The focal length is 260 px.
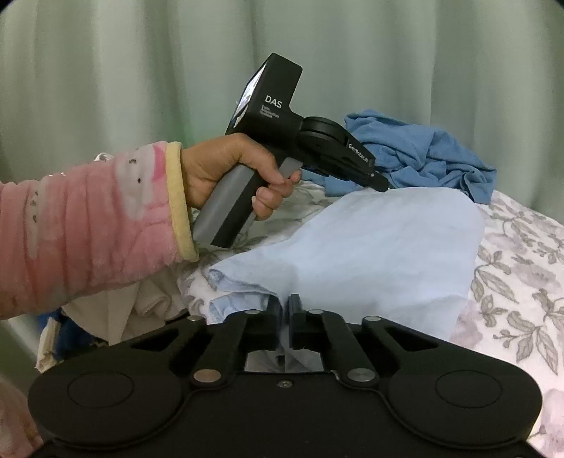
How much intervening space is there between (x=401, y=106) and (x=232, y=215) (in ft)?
1.689

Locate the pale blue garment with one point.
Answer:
(370, 254)

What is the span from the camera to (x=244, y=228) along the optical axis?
0.802ft

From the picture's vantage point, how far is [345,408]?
0.147 ft

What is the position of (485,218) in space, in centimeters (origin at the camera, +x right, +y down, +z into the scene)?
(31.3, -2.6, 32.3)

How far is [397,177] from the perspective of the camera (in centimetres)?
39.6

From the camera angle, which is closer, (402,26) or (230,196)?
(230,196)

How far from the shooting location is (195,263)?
27.5cm

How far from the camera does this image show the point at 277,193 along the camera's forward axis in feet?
0.798

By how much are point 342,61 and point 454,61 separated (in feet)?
0.878

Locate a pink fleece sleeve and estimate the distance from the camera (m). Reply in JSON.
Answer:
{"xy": [88, 218], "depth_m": 0.178}

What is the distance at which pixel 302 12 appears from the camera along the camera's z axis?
1.398 ft

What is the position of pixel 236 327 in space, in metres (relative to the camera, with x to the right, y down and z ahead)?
(-0.016, 0.031, 0.084)

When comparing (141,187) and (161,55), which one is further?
(161,55)

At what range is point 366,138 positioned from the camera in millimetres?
448

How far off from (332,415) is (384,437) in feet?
0.039

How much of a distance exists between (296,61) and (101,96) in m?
0.425

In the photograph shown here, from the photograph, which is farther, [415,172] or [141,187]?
[415,172]

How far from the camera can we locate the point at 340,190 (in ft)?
1.352
